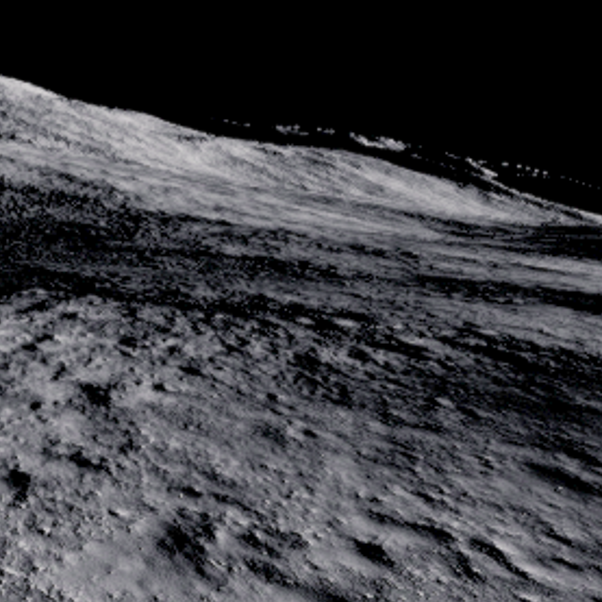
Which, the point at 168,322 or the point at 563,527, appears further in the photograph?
the point at 168,322

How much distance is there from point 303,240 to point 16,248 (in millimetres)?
25128

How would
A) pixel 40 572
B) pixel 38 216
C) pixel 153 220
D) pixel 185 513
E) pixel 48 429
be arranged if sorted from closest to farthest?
pixel 40 572, pixel 185 513, pixel 48 429, pixel 38 216, pixel 153 220

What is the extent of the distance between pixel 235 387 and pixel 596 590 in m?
7.95

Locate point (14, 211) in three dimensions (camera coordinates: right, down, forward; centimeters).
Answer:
(-2848, -889, 6617)

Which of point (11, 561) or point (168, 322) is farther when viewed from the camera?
point (168, 322)

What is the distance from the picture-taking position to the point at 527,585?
751 cm

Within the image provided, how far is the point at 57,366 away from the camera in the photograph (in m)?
14.6

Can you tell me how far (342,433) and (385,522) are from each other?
3.38 meters

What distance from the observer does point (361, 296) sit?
31.3 meters

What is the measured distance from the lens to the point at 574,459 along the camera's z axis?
11.6 m

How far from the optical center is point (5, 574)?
6.34m

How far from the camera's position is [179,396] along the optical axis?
1316 centimetres

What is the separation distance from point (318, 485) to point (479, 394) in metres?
6.71

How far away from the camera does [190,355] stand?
1704cm

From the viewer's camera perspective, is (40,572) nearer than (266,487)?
Yes

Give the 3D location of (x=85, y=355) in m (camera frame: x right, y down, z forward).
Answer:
(-4.95, 1.16, 15.92)

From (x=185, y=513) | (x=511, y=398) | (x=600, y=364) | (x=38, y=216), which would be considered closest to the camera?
(x=185, y=513)

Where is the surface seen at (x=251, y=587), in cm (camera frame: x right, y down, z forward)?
(-49, 250, 674)

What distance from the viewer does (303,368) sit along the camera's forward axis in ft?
54.6

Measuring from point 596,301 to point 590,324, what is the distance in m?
7.78

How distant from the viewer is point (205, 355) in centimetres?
1718

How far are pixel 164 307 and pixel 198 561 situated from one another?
18.5 metres
